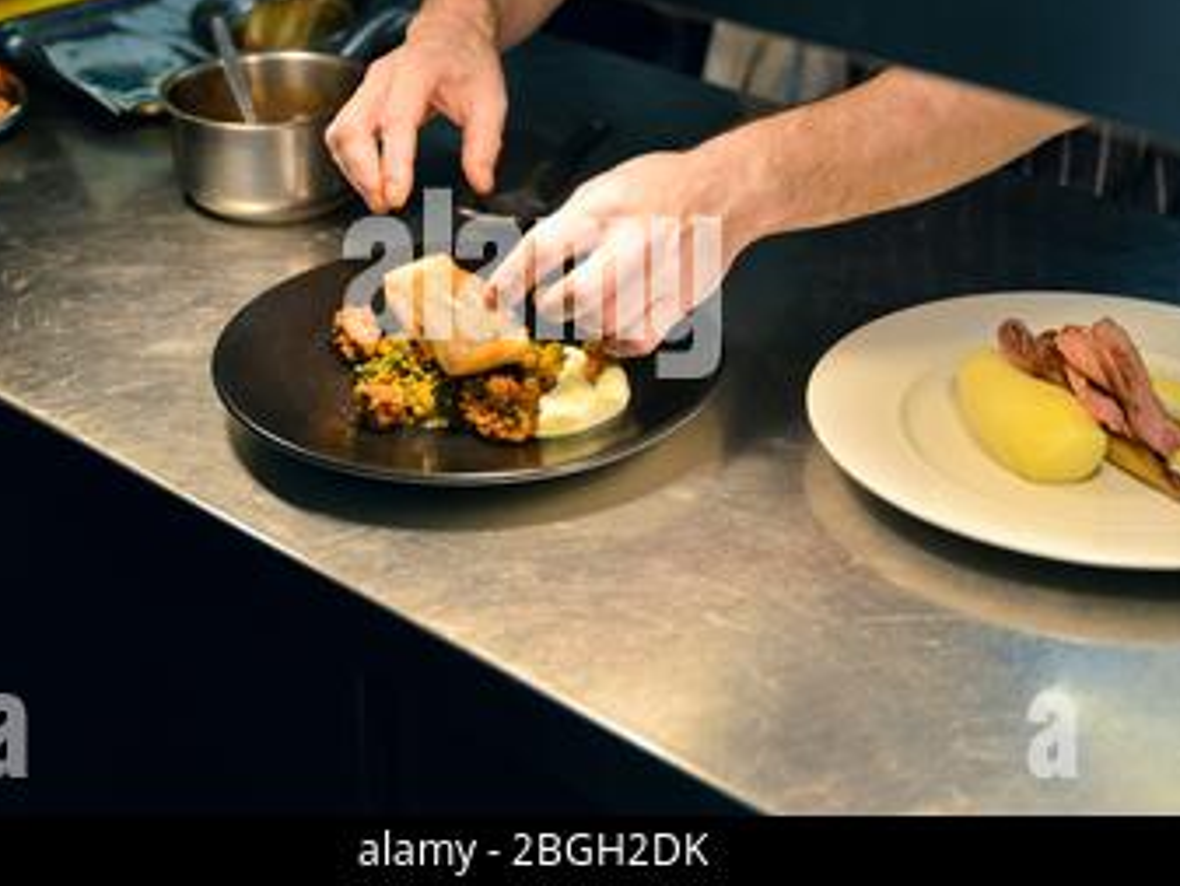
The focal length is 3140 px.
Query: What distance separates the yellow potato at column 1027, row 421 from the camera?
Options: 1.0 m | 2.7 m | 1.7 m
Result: 1.7 m
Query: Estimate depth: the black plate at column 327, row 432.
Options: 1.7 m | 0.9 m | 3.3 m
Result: 1.7 m
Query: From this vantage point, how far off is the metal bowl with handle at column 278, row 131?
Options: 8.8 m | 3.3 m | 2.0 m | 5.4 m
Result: 2.0 m
